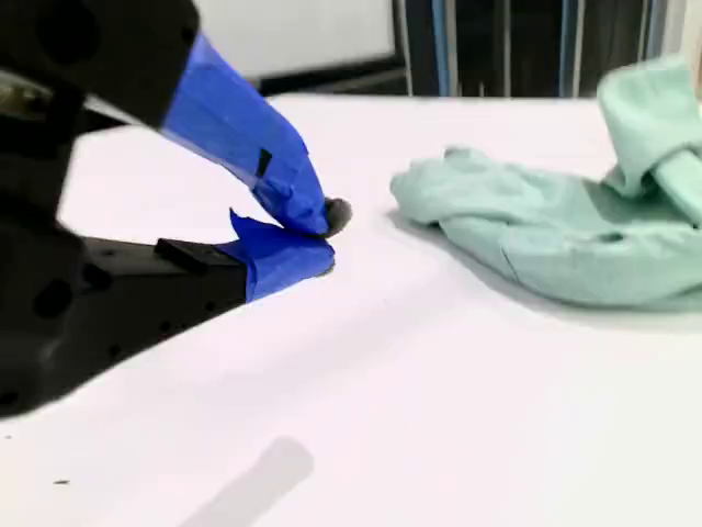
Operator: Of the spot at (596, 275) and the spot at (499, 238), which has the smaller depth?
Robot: spot at (596, 275)
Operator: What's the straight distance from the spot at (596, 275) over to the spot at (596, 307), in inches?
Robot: 0.7
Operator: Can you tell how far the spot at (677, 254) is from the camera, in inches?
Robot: 6.3
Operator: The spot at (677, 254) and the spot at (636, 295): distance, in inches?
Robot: 0.8
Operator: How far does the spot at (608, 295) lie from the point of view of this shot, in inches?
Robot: 6.7
